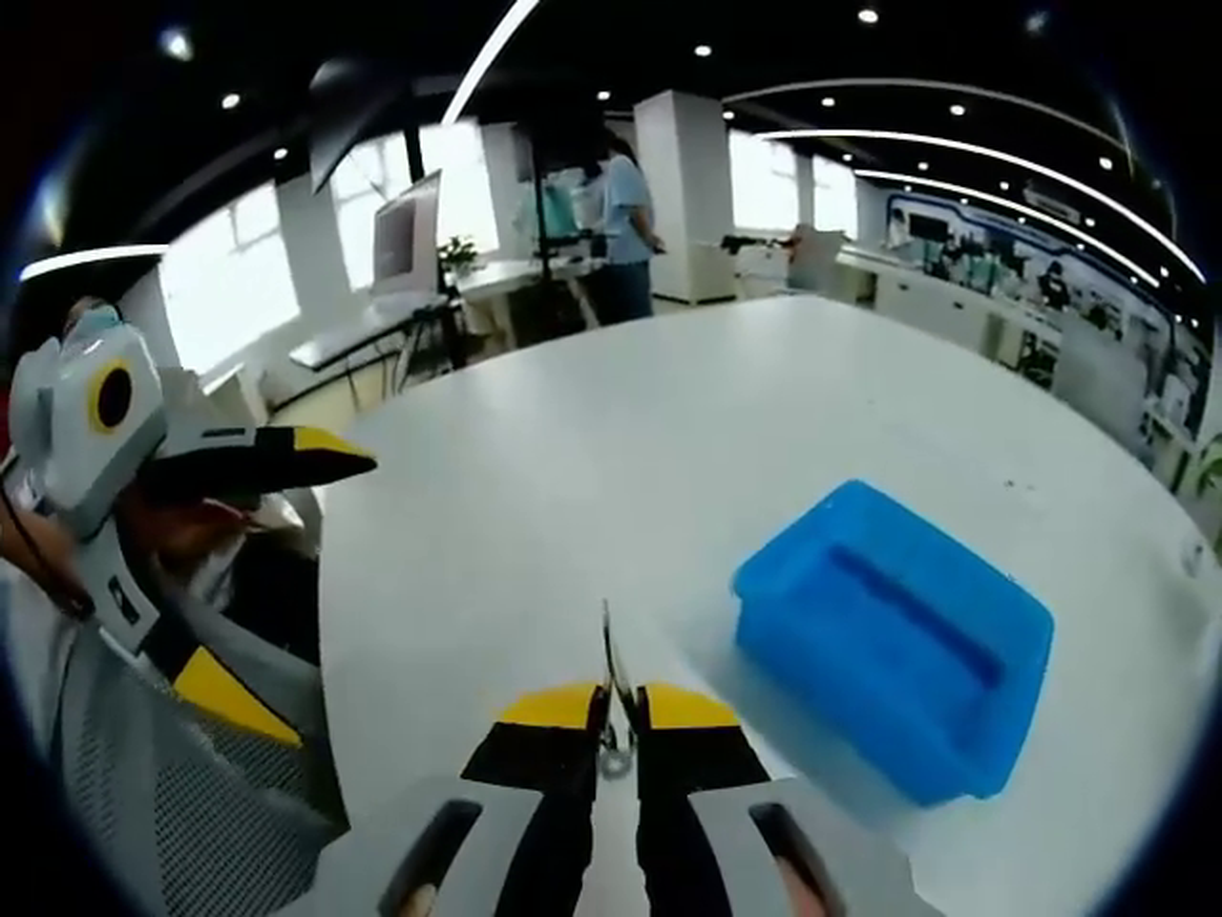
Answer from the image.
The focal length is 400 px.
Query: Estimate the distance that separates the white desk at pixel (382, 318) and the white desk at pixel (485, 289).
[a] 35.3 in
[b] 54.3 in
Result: b
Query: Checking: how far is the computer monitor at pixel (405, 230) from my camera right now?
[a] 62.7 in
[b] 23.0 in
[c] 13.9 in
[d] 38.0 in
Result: b
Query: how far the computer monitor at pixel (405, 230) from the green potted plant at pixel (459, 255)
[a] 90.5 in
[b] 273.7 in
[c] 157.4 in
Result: a
